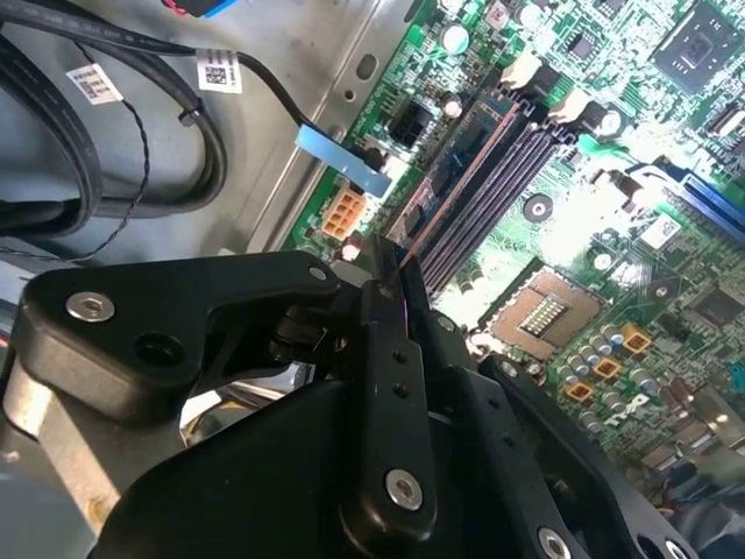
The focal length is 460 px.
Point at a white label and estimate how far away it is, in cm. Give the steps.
Location: (218, 69)
Endpoints: (198, 71), (239, 71)
Size in the image = 239 - 198 = 41 px
True size ≈ 1.3 cm
Distance = focal length · true size / size in the image = 460 · 1.3 / 41 = 14.6 cm
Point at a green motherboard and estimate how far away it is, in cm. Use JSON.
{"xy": [609, 285], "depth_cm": 20.3}
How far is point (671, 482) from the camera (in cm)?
23.8
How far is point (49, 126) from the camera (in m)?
0.144
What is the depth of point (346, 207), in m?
0.171
